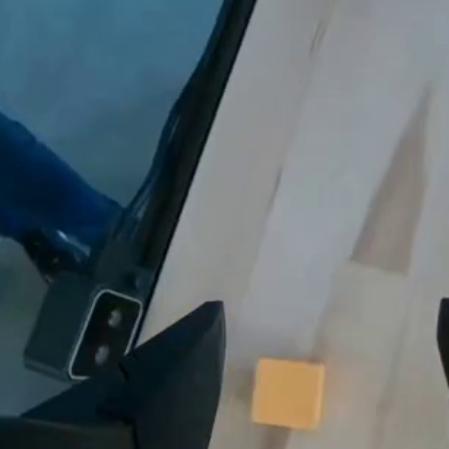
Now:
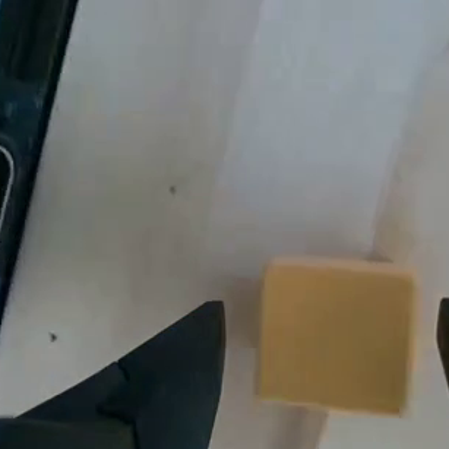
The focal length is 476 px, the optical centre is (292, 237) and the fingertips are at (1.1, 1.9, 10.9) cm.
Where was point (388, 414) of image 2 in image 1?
[308, 428]
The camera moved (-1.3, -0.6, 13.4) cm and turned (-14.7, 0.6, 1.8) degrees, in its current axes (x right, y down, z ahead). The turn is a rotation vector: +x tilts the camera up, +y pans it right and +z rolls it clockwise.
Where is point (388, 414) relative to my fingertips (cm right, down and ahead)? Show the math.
Same point in image 1: (308, 428)
Lens distortion: small
With the camera's turn undone = (308, 428) rotated by (14.7, -0.6, -1.8) degrees = (306, 296)
Disparity in y = 296 - 414 = -118 px
Pixels from centre = 296 - 237 = 59 px
Depth = (focal length × move down - pixels from centre × move ahead) / disparity = (476 × (-0.6) - 59 × 13.4) / (-118) = (-285.6 - 790.6) / (-118) = -1076.2 / (-118) = 9.1 cm
Right of the camera = (x - centre x) × depth / focal length = (388 - 292) × 9.1 / 476 = 1.8 cm
Down from the camera = (y - centre y) × depth / focal length = (414 - 237) × 9.1 / 476 = 3.4 cm
From the fingertips = (right, down, depth) - fingertips = (1.8, 3.4, 9.1) - (1.1, 1.9, 10.9) = (0.7, 1.5, -1.8) cm
Is that point where the fingertips would close? yes
